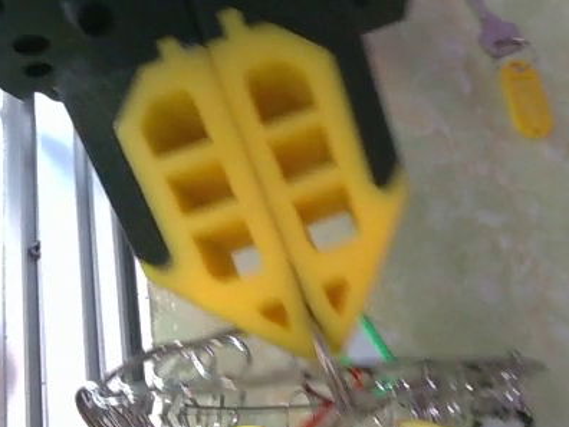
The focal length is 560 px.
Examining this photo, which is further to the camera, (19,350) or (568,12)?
(568,12)

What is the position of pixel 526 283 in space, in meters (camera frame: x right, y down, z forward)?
(0.122, 0.036, 0.274)

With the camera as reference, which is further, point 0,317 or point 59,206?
point 59,206

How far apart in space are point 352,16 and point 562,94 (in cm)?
26.1

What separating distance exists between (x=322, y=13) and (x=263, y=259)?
4.4 cm

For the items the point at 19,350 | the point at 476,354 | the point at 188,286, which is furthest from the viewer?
the point at 19,350

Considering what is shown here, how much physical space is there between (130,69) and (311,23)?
1.25 inches

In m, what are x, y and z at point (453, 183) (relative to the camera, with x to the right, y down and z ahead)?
(0.091, -0.016, 0.295)

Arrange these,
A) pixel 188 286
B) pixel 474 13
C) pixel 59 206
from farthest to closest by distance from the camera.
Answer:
pixel 474 13 > pixel 59 206 > pixel 188 286

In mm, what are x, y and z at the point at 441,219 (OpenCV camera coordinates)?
(83, 3, 289)

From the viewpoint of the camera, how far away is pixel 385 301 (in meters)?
0.277

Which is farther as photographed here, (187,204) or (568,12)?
(568,12)

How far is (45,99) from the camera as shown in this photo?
1.099 feet

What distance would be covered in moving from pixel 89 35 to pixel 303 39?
3.8 cm

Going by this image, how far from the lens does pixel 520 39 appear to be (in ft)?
1.055

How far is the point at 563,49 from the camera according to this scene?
0.318 metres

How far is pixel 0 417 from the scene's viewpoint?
0.274m

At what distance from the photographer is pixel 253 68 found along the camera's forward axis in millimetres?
95

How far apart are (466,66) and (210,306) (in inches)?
10.50

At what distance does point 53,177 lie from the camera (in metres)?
0.317

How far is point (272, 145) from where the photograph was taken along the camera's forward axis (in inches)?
3.82

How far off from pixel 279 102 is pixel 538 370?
0.217 meters

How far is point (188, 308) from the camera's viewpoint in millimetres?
283
